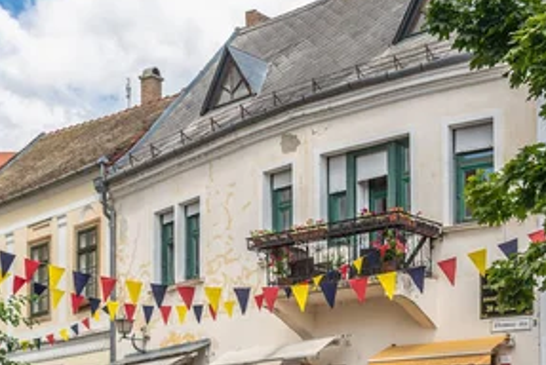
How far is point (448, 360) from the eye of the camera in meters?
19.7

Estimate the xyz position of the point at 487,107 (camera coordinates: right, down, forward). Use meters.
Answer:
(3.37, -1.18, 20.41)

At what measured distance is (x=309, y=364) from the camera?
73.5 feet

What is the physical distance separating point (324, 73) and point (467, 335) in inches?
246

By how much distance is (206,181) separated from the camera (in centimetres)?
2552

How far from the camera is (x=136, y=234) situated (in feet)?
91.3

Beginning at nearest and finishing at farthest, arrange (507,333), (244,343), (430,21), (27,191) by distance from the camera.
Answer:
(430,21), (507,333), (244,343), (27,191)

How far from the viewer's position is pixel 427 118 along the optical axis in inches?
830

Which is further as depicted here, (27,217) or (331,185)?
(27,217)

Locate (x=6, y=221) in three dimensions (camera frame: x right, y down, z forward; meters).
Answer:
(-6.74, 1.00, 33.26)

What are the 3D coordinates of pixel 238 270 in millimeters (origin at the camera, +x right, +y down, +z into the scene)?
(-629, 1623, 23905)

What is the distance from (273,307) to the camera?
855 inches

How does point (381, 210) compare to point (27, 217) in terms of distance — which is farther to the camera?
point (27, 217)

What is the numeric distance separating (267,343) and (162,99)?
1200cm

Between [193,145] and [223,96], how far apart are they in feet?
7.20

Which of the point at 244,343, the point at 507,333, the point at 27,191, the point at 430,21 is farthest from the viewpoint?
the point at 27,191

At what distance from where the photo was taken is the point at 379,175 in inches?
862

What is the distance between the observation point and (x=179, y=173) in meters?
26.4

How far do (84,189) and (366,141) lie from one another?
33.0 feet

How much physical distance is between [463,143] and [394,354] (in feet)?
11.6

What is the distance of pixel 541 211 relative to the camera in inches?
313

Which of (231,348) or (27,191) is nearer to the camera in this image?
(231,348)

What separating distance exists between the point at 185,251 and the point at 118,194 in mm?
3298
